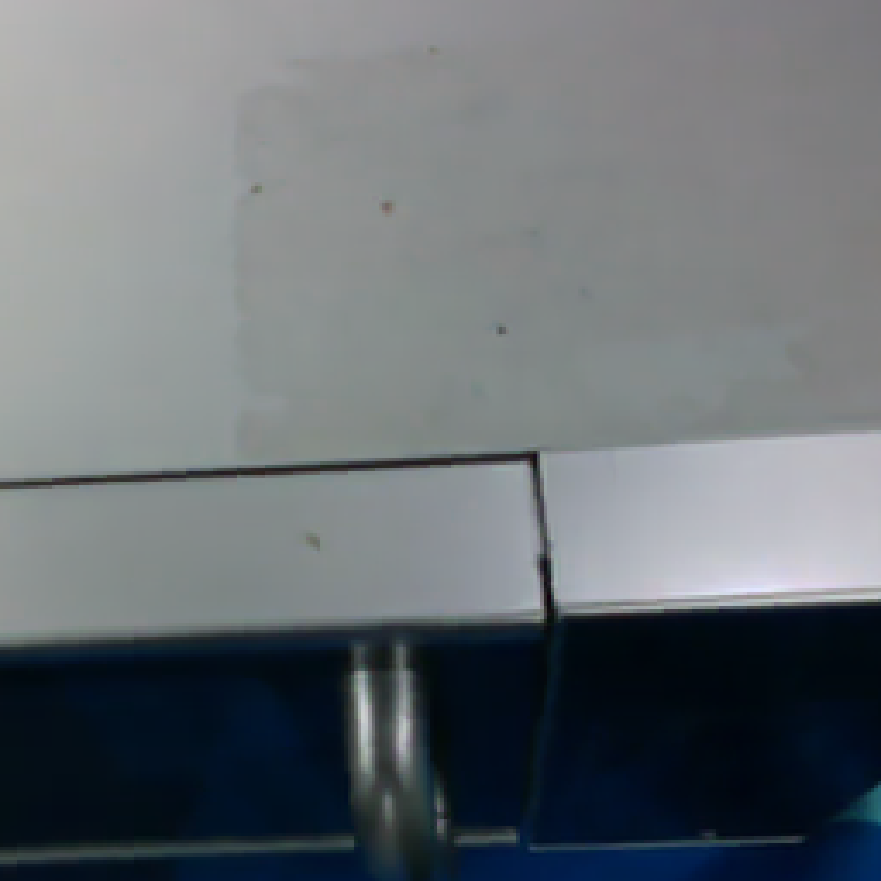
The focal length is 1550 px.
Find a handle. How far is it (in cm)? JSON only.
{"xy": [394, 762], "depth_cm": 24.2}
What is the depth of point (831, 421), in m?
0.213
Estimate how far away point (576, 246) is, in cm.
22.5
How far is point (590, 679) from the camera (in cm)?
24.1
